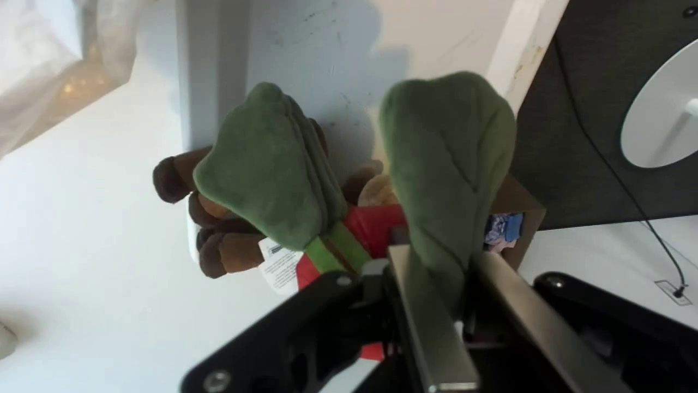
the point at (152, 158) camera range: 47 centimetres
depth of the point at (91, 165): 46 centimetres
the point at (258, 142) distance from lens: 19 centimetres
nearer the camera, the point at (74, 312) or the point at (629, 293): the point at (74, 312)
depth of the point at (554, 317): 10 centimetres
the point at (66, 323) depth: 60 centimetres
